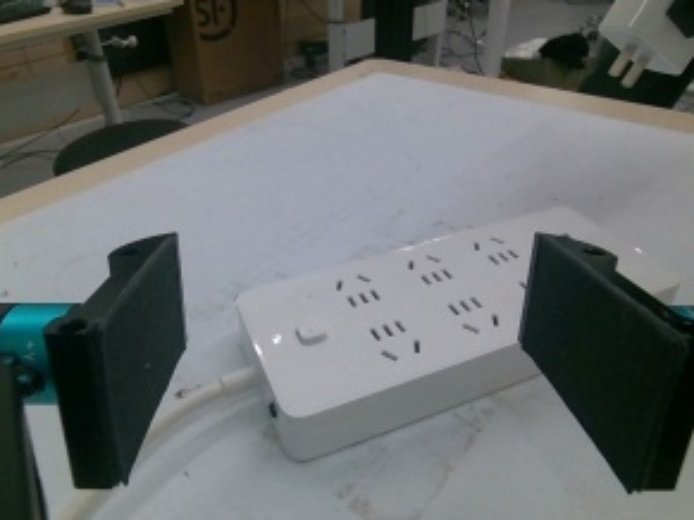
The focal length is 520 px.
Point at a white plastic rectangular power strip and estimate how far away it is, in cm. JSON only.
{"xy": [382, 335], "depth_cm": 23.8}
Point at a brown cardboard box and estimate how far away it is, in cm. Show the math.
Position in the image: (225, 36)
Edges: (170, 39), (280, 39)
Apparent span = 280 − 170 = 110 px
Actual span ≈ 57.9 cm
Distance = focal length × actual span / apparent span = 520 × 57.9 / 110 = 273.7 cm
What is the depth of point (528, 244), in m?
0.289
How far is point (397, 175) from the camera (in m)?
0.430
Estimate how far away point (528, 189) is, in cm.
40.2
